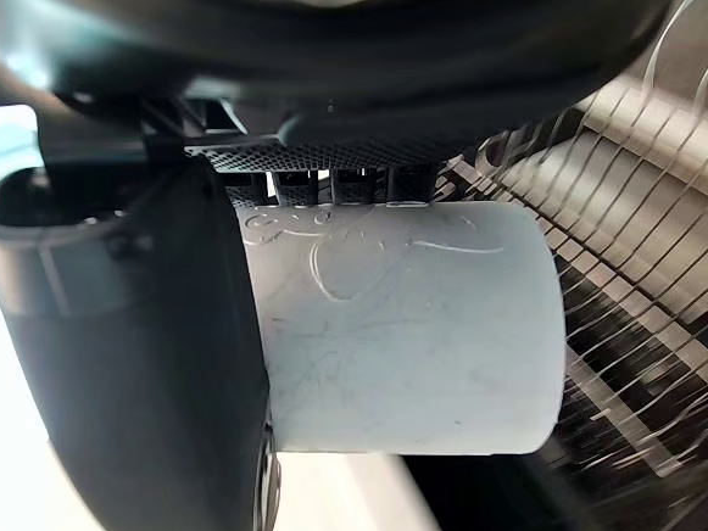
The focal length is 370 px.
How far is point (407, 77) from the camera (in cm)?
4.5
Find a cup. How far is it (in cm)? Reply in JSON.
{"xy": [403, 334], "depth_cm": 7.6}
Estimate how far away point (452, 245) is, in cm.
8.5
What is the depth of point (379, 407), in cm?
7.5
